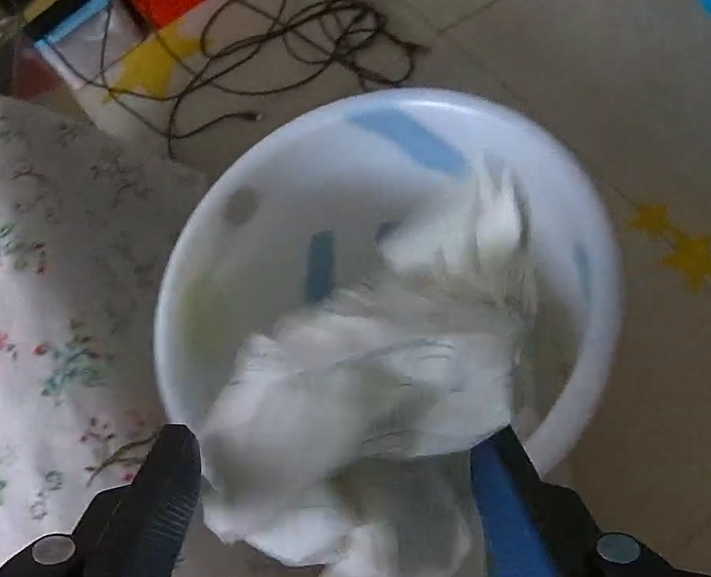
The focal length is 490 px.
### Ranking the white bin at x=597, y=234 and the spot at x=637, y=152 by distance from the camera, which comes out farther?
Farther: the spot at x=637, y=152

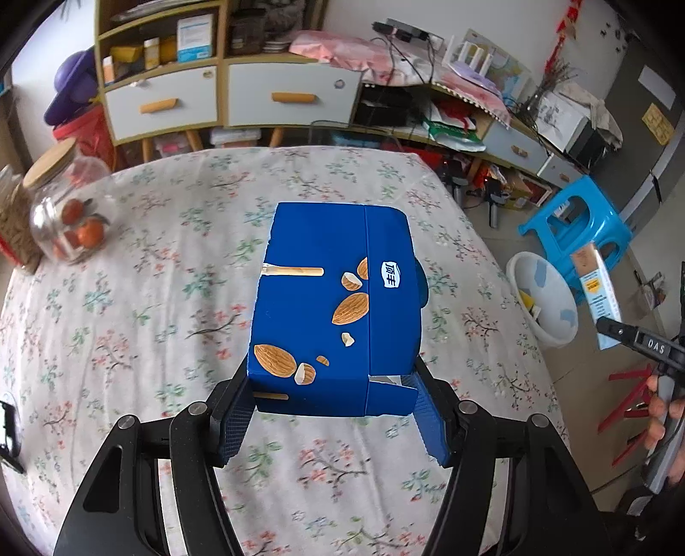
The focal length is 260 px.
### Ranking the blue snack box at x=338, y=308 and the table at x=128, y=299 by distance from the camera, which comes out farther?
Farther: the table

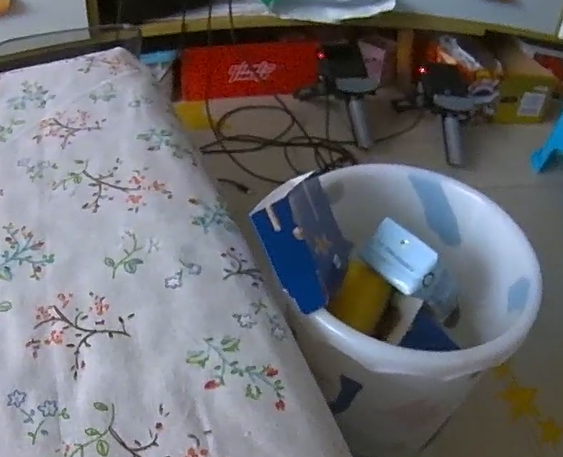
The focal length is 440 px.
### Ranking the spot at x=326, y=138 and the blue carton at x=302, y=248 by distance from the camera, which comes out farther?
Farther: the spot at x=326, y=138

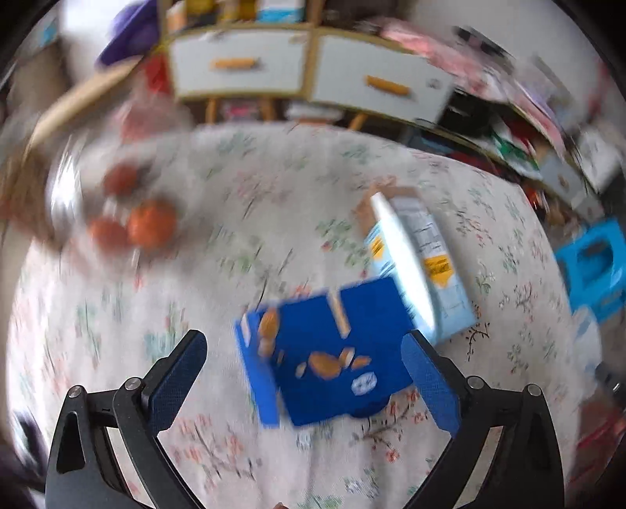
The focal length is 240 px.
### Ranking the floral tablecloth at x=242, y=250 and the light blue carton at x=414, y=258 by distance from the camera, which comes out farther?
Farther: the floral tablecloth

